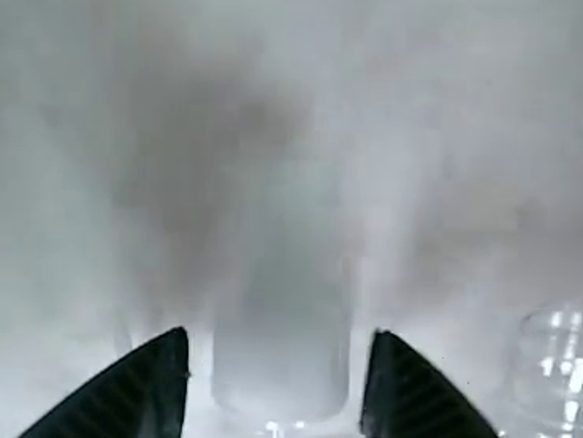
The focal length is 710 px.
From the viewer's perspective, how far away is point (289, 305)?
0.15 meters

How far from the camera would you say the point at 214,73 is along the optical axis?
5.22 inches

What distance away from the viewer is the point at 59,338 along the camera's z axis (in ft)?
0.48

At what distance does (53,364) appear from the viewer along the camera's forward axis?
0.15 metres

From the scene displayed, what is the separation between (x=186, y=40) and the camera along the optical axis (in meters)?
0.13

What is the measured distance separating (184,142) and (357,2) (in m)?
0.04

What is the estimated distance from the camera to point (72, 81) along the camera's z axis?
0.13 meters

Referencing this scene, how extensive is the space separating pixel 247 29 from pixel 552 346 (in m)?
0.09

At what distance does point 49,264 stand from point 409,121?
7.6 centimetres

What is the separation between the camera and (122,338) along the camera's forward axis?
14.8cm

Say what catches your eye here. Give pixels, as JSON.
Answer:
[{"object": "clear uncapped bottle", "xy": [572, 380]}]

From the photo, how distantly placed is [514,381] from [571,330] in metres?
0.02

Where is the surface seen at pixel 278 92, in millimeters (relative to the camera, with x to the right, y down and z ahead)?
(-3, -23, 135)

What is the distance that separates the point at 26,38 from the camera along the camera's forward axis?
12.6cm

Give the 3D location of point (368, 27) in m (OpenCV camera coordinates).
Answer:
(0.014, -0.034, 0.133)
